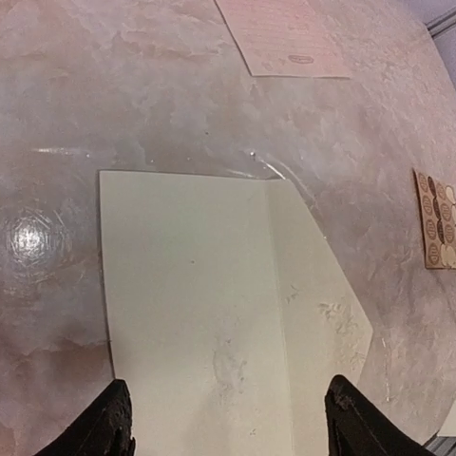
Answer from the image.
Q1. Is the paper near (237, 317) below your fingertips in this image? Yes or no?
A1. No

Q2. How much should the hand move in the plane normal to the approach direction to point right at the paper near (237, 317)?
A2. Right: 0.7 cm / down: 4.8 cm

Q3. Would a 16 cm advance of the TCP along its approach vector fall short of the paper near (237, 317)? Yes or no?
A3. No

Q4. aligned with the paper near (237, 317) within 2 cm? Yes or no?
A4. No

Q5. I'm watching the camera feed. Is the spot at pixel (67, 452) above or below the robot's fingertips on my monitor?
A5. Below

